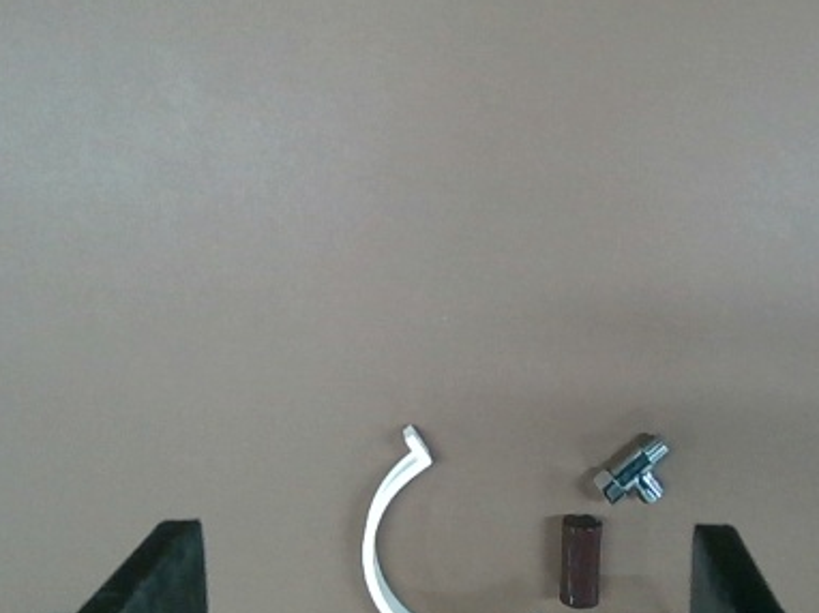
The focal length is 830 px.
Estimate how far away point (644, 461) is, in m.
0.607
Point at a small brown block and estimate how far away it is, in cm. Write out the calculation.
Location: (579, 560)
Endpoints: (581, 515), (581, 609)
Span in the image = 609 - 515 = 94 px
Actual span ~ 6.7 cm
Depth = focal length * actual span / span in the image = 830 * 6.7 / 94 = 59.2 cm
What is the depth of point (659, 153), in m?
0.614
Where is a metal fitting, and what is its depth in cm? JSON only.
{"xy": [633, 472], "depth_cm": 60.5}
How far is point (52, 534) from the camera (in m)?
0.586
